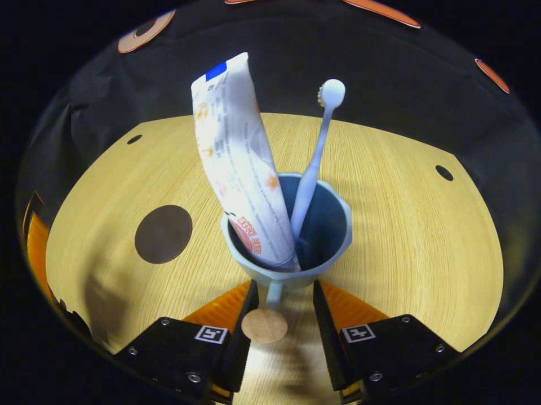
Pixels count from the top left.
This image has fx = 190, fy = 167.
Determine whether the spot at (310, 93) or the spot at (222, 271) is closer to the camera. The spot at (222, 271).
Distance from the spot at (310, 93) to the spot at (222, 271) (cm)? Approx. 39.6 centimeters.
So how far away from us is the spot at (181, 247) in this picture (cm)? Approx. 19.2 centimeters.
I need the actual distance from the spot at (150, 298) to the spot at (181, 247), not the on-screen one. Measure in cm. Approx. 8.9 centimeters.
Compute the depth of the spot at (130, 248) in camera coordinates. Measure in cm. Approx. 18.9 centimeters.
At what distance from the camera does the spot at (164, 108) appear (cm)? Approx. 40.5 centimeters.
